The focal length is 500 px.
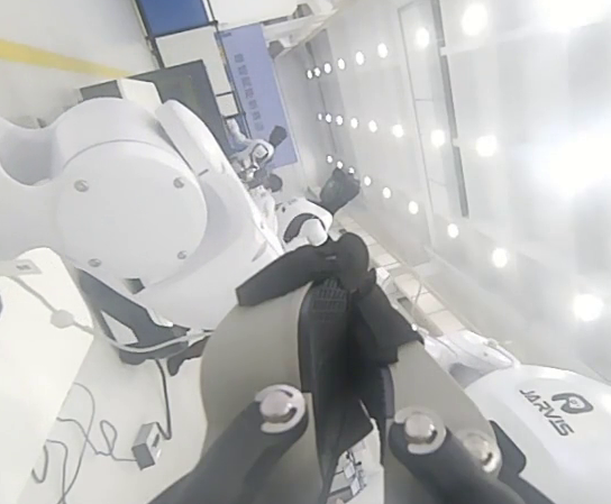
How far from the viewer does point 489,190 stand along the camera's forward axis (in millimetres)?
6219

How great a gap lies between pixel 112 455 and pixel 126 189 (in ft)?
7.599

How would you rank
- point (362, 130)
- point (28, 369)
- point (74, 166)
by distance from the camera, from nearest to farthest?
point (74, 166), point (28, 369), point (362, 130)

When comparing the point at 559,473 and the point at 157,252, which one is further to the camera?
the point at 559,473

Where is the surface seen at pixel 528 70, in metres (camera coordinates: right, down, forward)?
(2.435, -1.929, 5.349)

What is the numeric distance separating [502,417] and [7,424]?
0.526 metres

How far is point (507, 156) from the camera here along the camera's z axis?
5.836m

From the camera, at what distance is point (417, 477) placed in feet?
0.263

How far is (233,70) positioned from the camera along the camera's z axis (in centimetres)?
684.5

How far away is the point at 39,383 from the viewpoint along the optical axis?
66.2cm

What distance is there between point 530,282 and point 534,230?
0.627 m

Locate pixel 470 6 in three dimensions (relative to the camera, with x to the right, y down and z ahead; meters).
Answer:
(1.997, -2.869, 6.041)

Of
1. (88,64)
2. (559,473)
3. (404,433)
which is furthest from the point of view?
(88,64)

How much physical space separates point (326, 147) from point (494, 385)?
7.614 m

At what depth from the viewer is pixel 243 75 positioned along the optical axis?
6.942m

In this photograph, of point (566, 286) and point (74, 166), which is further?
point (566, 286)

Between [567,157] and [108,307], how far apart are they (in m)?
4.613

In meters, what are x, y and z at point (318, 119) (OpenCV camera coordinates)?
(0.270, -1.976, 7.900)

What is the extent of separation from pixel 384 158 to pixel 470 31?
225.5 cm

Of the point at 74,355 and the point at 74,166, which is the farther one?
the point at 74,355

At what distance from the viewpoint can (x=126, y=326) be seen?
8.596 feet

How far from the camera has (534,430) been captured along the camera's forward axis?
40.9 centimetres

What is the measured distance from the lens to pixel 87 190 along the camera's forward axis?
25.0cm
